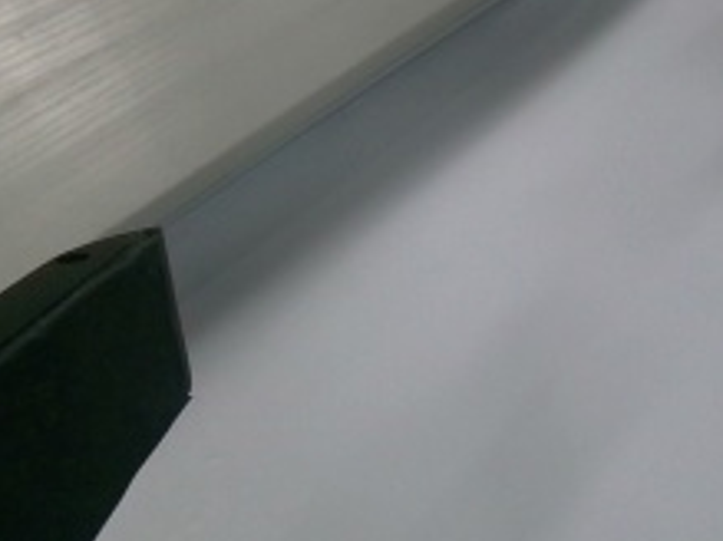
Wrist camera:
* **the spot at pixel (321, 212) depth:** 23 centimeters
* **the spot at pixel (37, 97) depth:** 25 centimeters
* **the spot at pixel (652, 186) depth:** 23 centimeters
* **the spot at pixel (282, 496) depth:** 18 centimeters
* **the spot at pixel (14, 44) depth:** 27 centimeters
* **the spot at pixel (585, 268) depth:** 21 centimeters
